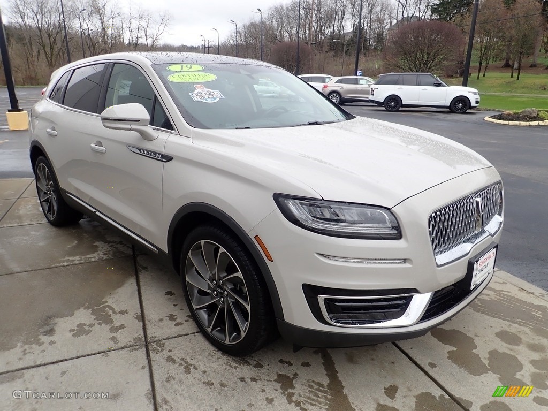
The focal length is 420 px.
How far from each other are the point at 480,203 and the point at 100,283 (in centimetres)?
279

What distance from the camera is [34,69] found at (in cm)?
4766

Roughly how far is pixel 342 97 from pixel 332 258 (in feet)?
74.2

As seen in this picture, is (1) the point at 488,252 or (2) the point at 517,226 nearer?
(1) the point at 488,252

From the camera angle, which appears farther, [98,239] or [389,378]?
[98,239]

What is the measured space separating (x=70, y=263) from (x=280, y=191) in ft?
8.41

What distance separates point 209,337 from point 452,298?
141cm

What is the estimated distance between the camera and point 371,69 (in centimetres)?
5138

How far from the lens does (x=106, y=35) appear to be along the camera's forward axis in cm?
5606

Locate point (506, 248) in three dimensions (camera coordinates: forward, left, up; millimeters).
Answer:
(4105, -2273, -421)

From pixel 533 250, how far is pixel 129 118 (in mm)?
3834

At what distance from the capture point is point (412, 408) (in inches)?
83.7

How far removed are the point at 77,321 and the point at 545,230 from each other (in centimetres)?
459

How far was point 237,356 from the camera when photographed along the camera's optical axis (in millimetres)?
2422

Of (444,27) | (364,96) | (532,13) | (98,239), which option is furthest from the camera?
(532,13)

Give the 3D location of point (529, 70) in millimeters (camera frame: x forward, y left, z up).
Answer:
(48594, -29562, 15570)

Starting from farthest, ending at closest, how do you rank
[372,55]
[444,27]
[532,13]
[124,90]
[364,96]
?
[372,55]
[532,13]
[444,27]
[364,96]
[124,90]

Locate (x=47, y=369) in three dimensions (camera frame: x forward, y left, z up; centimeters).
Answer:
(237, 128, -92)

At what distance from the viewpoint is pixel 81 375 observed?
2.32 m

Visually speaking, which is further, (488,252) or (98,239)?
(98,239)

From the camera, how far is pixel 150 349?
2.56m

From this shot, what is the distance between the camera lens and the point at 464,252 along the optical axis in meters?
2.11

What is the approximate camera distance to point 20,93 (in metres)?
32.3
